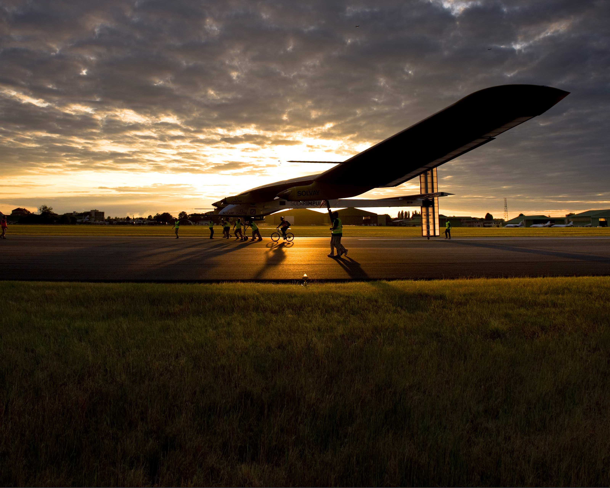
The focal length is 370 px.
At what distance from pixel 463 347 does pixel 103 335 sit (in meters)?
5.29

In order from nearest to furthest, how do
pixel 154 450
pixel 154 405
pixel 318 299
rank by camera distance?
pixel 154 450, pixel 154 405, pixel 318 299

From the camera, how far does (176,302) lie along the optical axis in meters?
8.00

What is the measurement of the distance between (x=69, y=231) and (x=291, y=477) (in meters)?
63.5

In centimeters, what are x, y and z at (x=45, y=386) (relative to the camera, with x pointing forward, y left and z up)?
(382, 270, -148)

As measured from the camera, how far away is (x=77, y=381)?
3992 millimetres

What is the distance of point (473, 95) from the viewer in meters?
10.6

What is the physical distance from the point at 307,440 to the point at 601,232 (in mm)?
69986

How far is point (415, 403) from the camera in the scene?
3.51 metres

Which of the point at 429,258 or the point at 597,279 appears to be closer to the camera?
the point at 597,279

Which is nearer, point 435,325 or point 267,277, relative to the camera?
point 435,325

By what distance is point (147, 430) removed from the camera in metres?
3.06

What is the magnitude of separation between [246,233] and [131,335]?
161 ft

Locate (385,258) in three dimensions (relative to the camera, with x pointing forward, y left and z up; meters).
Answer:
(17.86, -3.89, -0.73)

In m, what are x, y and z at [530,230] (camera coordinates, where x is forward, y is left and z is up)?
(69.75, -42.80, 2.59)

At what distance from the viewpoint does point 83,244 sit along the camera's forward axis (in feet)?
87.4

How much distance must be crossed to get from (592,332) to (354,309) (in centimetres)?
391

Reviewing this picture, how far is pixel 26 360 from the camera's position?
4531 millimetres

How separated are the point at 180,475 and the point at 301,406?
1.21 m

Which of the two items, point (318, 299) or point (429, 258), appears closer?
point (318, 299)

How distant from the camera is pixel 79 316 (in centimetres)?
684

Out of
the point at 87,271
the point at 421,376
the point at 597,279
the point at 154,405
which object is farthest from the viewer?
the point at 87,271

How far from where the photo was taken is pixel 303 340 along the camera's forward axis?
5.39 metres
